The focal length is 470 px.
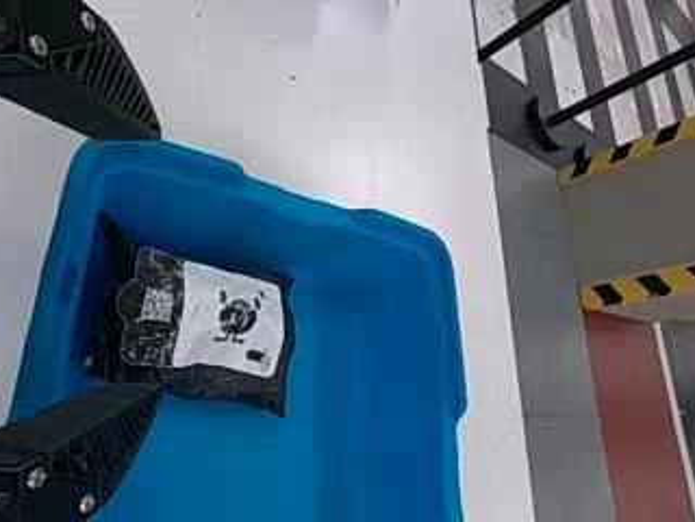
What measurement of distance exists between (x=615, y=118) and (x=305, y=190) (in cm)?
359.7

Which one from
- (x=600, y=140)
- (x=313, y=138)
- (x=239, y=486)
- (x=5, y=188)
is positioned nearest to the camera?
(x=5, y=188)

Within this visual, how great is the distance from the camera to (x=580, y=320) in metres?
2.214

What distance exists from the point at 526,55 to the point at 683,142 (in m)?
0.965

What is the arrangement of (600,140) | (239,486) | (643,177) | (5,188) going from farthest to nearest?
(600,140) → (643,177) → (239,486) → (5,188)

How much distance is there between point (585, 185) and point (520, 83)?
63.2 centimetres

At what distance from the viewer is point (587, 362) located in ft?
7.075

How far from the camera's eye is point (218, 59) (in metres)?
0.344

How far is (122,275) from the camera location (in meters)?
0.230

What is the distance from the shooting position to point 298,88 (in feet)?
1.270

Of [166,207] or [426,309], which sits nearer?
[166,207]

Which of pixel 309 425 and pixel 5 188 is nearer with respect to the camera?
pixel 5 188

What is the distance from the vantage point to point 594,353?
221.9 cm

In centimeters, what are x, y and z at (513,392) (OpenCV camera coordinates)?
(16.0, 12.7, 46.2)

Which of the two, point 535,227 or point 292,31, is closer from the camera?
point 292,31

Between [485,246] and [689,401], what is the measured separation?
308.1cm

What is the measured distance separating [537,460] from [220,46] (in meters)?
1.820

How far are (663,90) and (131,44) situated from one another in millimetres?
5229

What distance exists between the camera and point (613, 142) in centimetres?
314.2

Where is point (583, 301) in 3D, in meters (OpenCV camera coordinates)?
(1.106, 0.189, 2.258)

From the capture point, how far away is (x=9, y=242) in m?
0.232

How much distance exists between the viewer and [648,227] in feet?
6.801

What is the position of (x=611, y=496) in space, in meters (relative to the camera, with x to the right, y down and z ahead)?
(1.091, 0.979, 1.988)
